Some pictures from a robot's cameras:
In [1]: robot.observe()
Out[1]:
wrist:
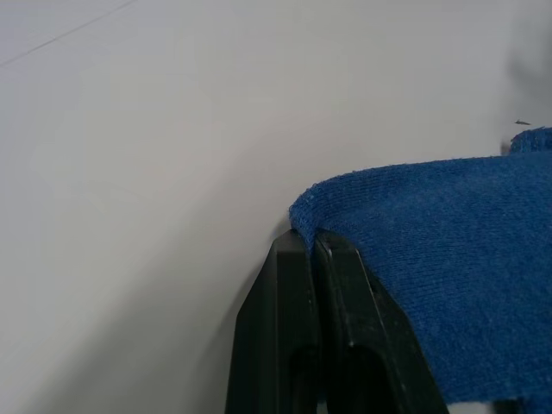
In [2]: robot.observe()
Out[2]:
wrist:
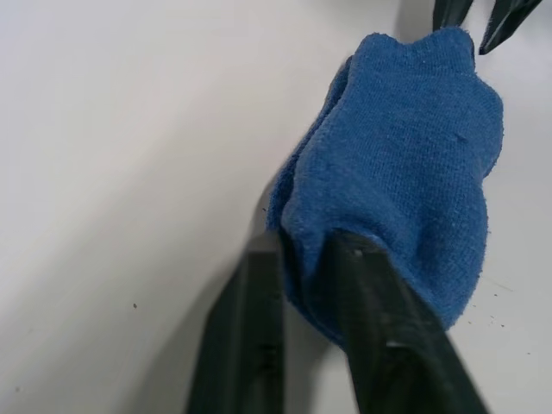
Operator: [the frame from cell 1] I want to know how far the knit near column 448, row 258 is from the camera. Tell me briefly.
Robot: Its depth is about 0.092 m.
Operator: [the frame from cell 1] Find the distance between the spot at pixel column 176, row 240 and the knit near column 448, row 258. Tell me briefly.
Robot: Roughly 0.080 m.
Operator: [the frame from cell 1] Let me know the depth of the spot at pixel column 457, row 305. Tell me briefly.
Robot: It's roughly 0.085 m from the lens.
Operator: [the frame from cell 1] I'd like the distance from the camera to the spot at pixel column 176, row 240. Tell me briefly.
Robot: Roughly 0.110 m from the viewpoint.
